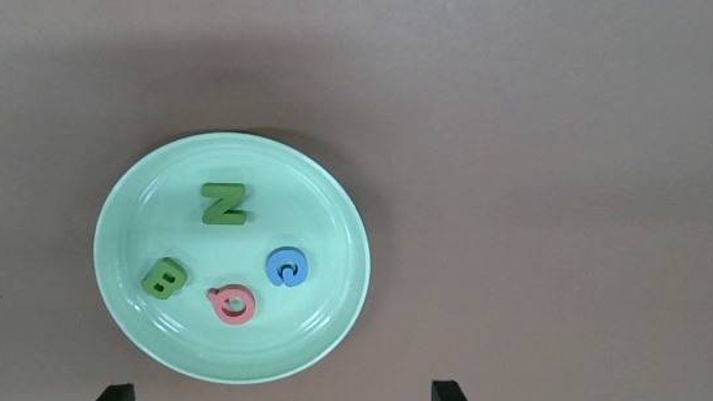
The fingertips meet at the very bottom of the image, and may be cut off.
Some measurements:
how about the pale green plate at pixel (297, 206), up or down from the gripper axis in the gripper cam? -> up
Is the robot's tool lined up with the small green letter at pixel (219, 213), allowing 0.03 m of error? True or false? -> false
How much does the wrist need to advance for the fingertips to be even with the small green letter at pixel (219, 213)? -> 0.207 m
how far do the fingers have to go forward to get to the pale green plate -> 0.211 m
